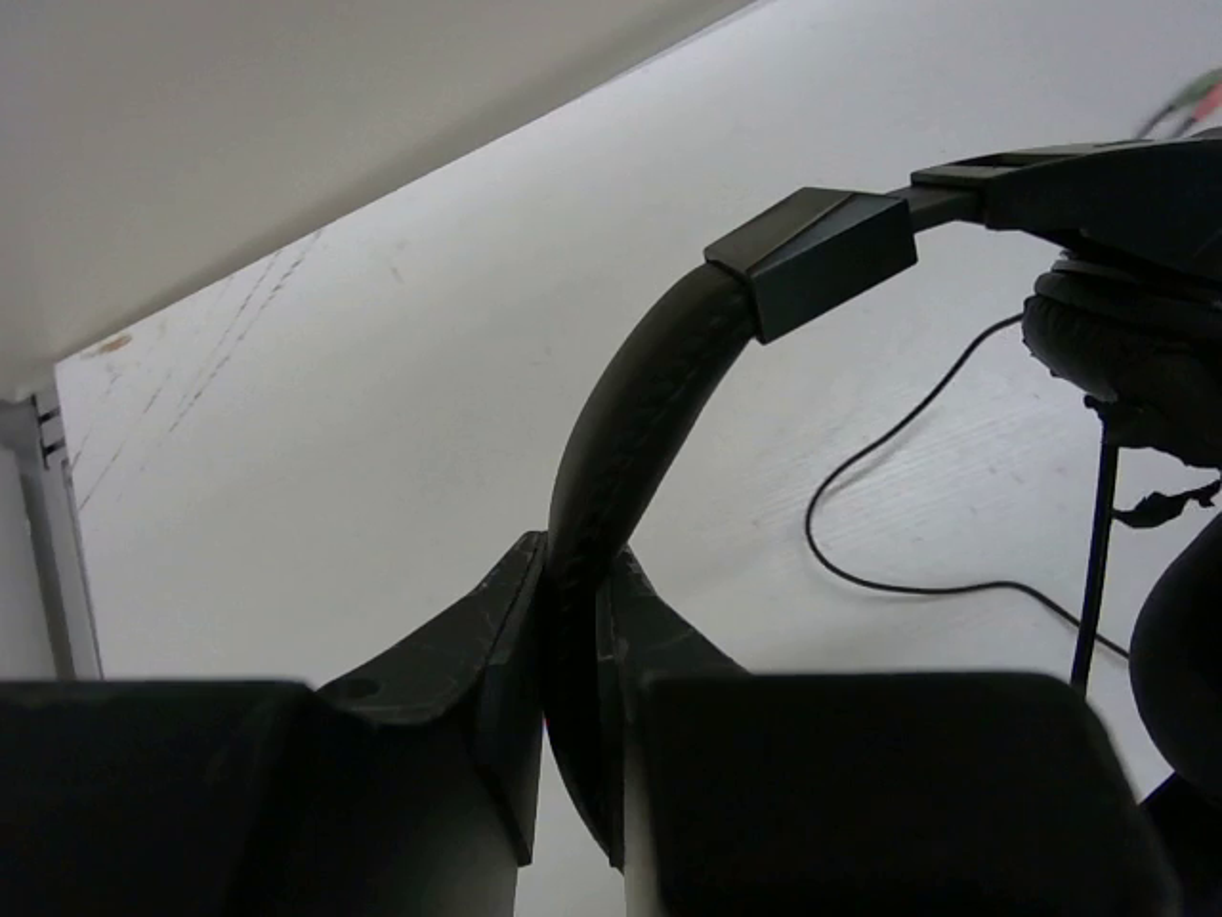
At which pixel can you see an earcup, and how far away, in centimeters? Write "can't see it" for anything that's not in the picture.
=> <1127, 335>, 11.6 cm
